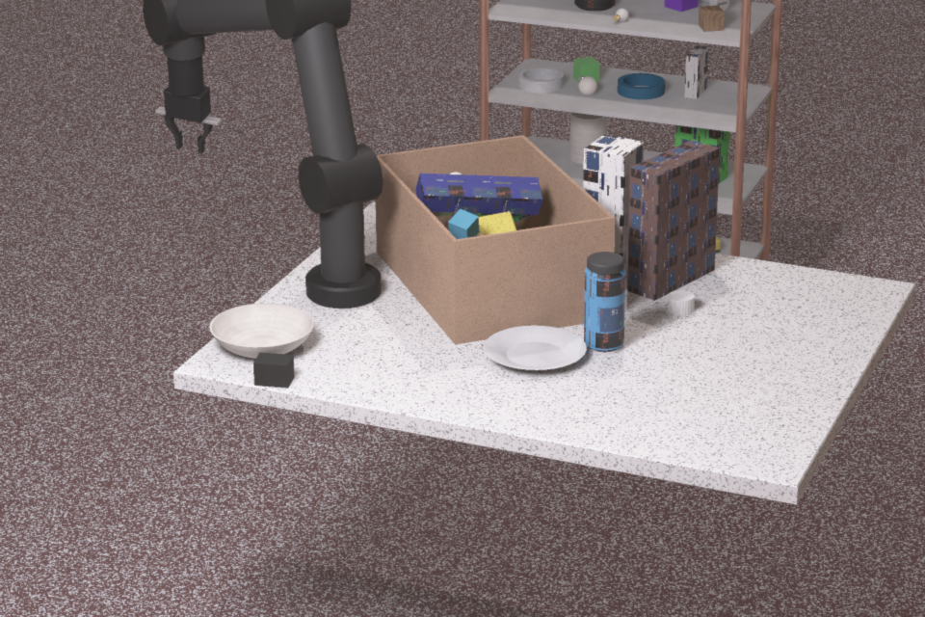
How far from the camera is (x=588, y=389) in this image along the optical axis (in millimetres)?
3517

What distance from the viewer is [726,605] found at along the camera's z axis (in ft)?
13.871

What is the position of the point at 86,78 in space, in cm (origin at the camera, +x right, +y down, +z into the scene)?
(-105.8, -64.6, 678.7)

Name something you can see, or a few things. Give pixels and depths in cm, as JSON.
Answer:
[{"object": "bowl", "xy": [261, 329], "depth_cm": 369.4}, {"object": "box", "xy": [480, 194], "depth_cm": 381.4}]

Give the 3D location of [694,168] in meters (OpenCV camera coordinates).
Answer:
(0.363, -0.219, 3.779)

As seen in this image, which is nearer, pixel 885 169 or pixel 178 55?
pixel 178 55

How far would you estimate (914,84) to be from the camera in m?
6.704

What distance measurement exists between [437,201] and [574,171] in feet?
4.414

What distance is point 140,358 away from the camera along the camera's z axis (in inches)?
202.58

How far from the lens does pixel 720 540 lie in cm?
443.4

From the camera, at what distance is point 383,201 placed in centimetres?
389.8

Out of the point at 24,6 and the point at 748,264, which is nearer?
the point at 748,264

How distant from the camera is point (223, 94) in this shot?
262.05 inches

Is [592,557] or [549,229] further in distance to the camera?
[592,557]

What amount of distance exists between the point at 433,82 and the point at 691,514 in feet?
8.179

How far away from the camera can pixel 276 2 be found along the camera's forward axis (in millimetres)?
3680

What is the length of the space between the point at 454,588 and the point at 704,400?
37.51 inches

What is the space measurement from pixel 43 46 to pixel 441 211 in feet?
11.437
